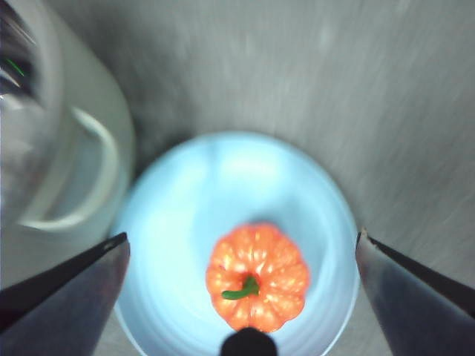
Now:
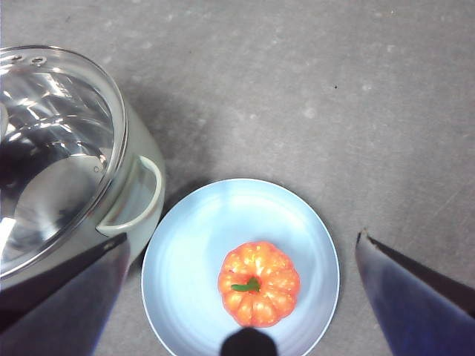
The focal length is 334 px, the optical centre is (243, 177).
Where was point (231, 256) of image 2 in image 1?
[221, 247]
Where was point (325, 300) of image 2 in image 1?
[341, 293]
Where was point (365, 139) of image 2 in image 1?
[400, 77]
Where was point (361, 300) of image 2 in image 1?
hidden
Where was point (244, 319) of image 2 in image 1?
[239, 326]
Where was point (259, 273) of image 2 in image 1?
[258, 270]
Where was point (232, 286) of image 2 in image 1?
[224, 292]
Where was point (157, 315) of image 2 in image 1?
[132, 312]
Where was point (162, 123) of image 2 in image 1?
[128, 56]
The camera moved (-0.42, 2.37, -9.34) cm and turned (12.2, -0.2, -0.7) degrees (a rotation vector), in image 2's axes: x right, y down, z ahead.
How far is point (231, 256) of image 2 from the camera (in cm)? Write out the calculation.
In image 1: (221, 247)
Lens distortion: small
Corrected for the turn = (221, 247) rotated by (-12.2, 0.2, 0.7) degrees = (219, 326)
Parallax in y = 326 − 256 = 70 px
Pixels from centre = 326 − 177 = 149 px
Depth = (focal length × move down − pixels from centre × move ahead) ÷ parallax = (334 × 2.37 − 149 × (-9.34)) ÷ 70 = (791.58 − (-1391.66)) ÷ 70 = 2183.24 ÷ 70 = 31.2 cm
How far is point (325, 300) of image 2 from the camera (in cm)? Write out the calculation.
In image 1: (341, 293)
Lens distortion: small
Corrected for the turn = (341, 293) rotated by (-12.2, 0.2, 0.7) degrees = (351, 382)
Parallax in y = 382 − 300 = 82 px
Pixels from centre = 382 − 177 = 205 px
Depth = (focal length × move down − pixels from centre × move ahead) ÷ parallax = (334 × 2.37 − 205 × (-9.34)) ÷ 82 = (791.58 − (-1914.7)) ÷ 82 = 2706.28 ÷ 82 = 33.0 cm
